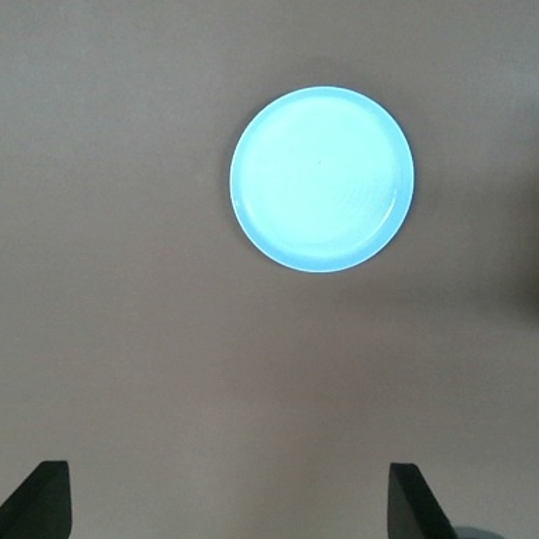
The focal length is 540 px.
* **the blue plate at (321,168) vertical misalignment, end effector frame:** Up: 15.1 centimeters
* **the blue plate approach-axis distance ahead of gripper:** 40.5 centimeters
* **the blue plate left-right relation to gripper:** Right
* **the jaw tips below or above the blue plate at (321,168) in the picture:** Below
